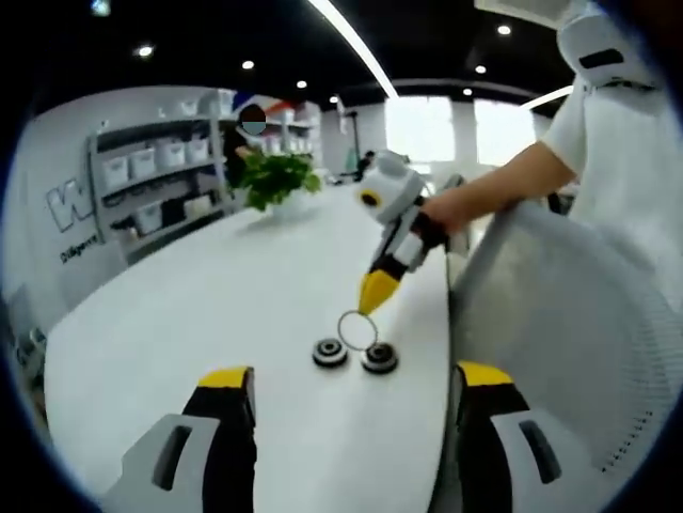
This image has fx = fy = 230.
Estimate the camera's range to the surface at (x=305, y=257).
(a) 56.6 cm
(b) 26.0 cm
a
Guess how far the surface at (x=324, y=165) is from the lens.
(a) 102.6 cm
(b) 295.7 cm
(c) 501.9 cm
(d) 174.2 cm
c
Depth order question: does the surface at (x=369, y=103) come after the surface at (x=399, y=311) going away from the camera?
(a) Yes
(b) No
a
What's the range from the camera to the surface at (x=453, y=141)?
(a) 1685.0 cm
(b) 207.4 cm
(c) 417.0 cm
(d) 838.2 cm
c
